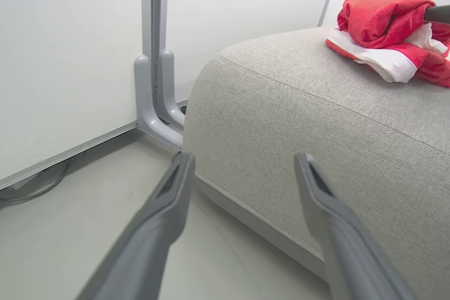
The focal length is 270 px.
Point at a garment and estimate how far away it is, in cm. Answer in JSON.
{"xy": [385, 36], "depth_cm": 34.3}
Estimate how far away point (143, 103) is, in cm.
66.0
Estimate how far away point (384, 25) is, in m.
0.34
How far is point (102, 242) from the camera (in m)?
0.48
